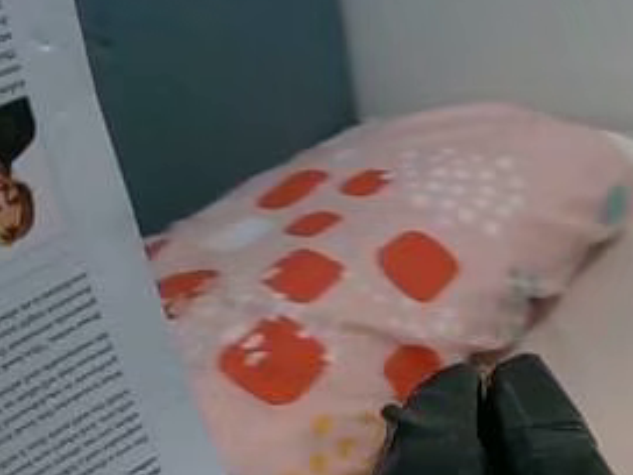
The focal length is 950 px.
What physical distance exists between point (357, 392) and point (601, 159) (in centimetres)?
34.8

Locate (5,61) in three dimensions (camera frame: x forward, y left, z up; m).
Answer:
(0.212, 0.067, 0.038)

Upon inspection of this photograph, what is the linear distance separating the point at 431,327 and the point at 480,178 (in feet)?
0.54

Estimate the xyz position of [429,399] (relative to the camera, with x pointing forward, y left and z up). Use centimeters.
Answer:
(9.2, -1.1, -1.6)

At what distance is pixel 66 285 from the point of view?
0.23 meters

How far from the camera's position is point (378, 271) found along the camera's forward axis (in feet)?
2.37

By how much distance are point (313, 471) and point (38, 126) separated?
17.07 inches

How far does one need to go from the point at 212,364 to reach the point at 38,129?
441 millimetres

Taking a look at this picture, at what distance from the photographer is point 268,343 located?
661mm

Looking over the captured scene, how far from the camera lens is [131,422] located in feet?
0.83

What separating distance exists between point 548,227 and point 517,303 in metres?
0.08

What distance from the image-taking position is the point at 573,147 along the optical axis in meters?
0.85

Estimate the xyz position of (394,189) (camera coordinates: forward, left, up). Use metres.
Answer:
(0.802, -0.067, 0.040)

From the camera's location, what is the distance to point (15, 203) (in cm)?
22.0

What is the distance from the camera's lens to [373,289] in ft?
2.33

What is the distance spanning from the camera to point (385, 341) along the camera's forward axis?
68.6cm

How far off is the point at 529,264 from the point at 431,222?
92mm

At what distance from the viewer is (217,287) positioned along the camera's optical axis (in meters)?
0.71
